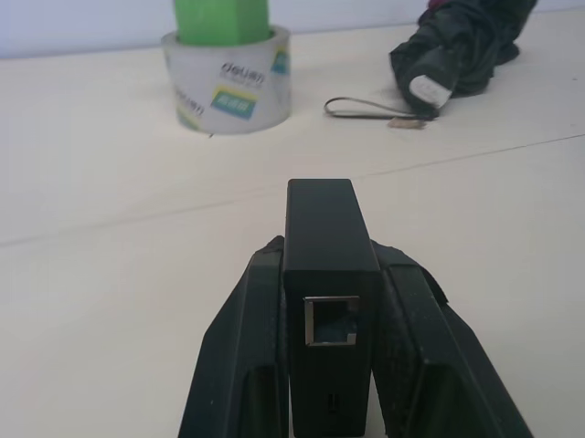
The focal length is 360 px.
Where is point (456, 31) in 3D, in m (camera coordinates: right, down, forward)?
(0.130, -0.150, 0.281)

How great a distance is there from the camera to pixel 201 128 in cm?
26.7

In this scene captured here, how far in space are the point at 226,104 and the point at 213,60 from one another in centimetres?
3.0

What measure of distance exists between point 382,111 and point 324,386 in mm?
259

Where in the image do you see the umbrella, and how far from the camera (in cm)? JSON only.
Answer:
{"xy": [461, 45], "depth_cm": 28.3}

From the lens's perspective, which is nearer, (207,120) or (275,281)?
(275,281)

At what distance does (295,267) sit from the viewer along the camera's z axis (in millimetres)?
69

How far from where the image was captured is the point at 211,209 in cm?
19.5

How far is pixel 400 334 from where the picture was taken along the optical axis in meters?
0.063

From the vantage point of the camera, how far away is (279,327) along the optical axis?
2.41 inches

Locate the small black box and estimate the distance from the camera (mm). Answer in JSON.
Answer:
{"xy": [329, 301], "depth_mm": 70}

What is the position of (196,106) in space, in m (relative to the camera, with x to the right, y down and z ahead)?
(-0.068, -0.082, 0.257)

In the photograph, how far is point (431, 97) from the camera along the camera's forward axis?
0.915ft

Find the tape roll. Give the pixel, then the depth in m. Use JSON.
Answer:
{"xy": [228, 82], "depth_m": 0.242}

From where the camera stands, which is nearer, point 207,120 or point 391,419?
point 391,419

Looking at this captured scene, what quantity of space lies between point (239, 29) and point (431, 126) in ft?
0.518

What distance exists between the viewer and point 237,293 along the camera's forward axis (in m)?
0.071

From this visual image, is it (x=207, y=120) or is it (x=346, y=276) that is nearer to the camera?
(x=346, y=276)

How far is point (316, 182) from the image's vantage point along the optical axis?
10.2 cm
